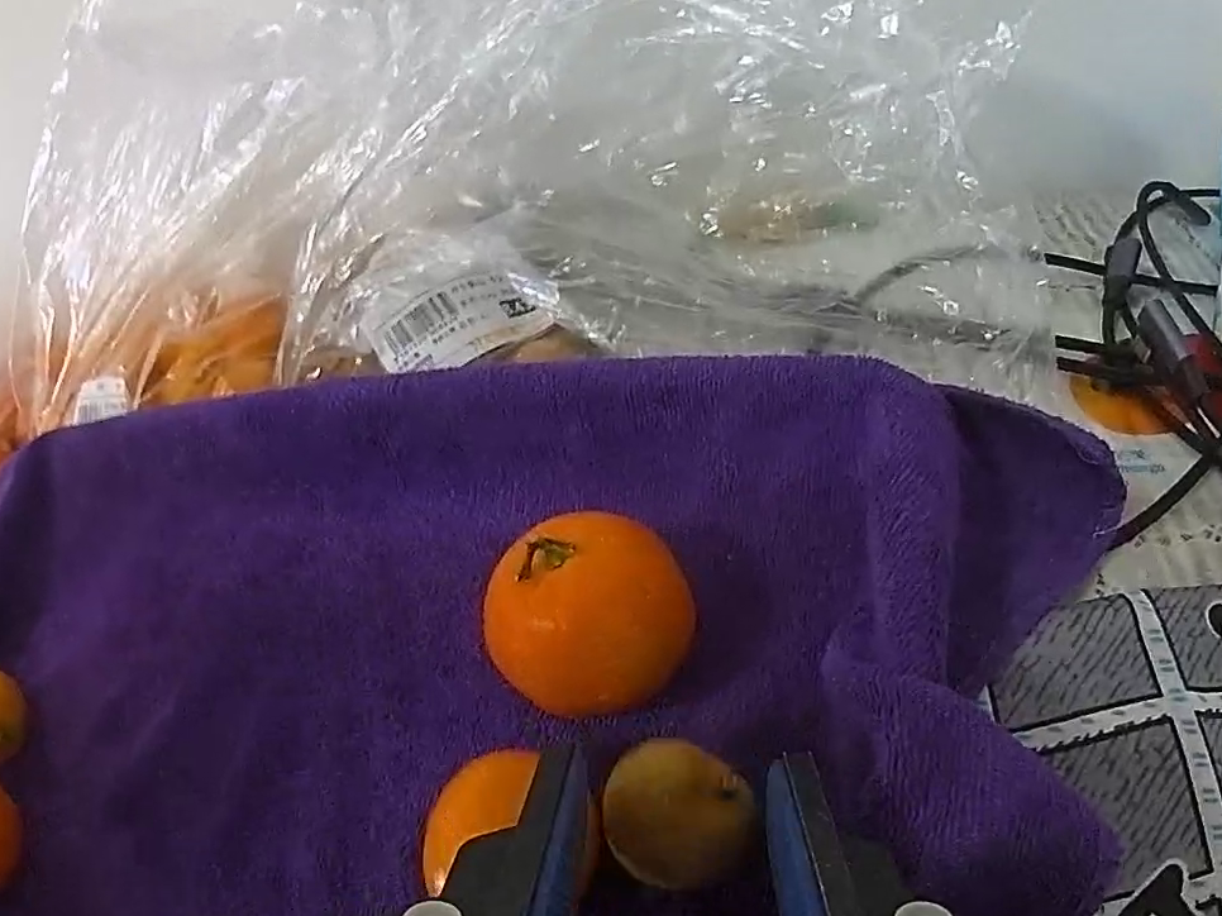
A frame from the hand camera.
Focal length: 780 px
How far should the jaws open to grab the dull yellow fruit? 27 mm
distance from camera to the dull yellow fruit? 125 mm
